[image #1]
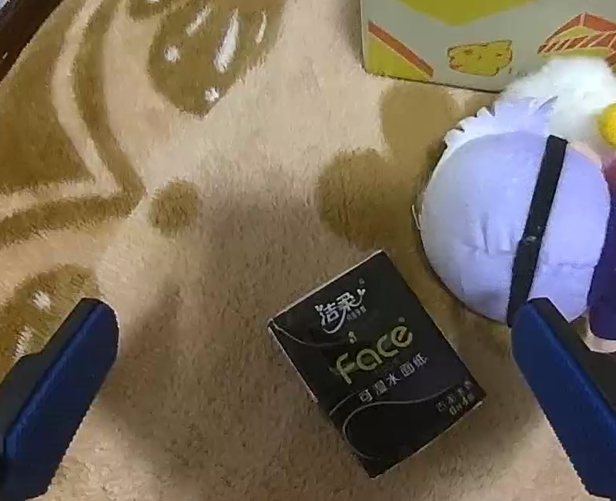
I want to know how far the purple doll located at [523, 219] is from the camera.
I'd estimate 12.6 cm.
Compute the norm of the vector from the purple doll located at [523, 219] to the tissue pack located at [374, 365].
6.4 cm
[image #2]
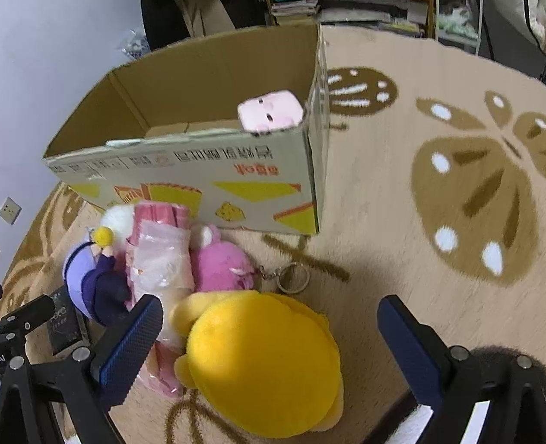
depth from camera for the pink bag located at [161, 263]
Close to 13.4 cm.
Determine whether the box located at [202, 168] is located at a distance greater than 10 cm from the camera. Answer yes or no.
yes
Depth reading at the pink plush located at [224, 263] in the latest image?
It's roughly 15.7 cm from the lens.
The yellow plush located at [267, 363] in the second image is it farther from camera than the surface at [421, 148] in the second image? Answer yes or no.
no
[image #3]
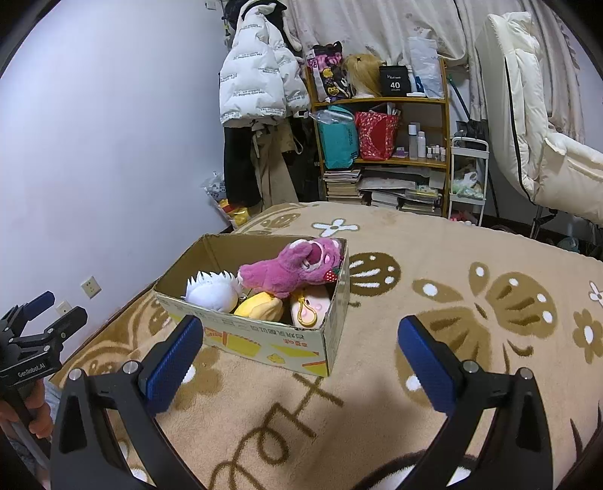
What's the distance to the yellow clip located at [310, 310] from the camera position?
About 28.2 cm from the camera.
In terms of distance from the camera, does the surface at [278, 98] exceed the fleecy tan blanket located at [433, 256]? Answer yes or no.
yes
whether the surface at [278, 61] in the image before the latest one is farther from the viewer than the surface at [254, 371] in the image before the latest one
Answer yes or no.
yes
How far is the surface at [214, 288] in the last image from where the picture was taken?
Roughly 26.2 cm.
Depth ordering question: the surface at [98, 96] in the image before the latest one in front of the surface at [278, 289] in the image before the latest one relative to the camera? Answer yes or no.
no
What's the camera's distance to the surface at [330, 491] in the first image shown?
About 15.8 cm from the camera.
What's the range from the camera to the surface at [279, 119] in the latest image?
Roughly 106.3 cm from the viewpoint.
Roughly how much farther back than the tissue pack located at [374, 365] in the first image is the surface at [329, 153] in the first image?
About 4.8 cm further away.
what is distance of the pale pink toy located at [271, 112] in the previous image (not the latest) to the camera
The depth is 20.1 cm.
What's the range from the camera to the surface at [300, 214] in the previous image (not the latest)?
17.9 cm from the camera.
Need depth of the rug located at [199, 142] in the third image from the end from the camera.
I'd say 20.3 cm.
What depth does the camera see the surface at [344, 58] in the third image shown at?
That's 88.2 cm.
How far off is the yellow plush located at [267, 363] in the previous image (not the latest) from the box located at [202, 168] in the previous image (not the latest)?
About 11.0 cm apart.
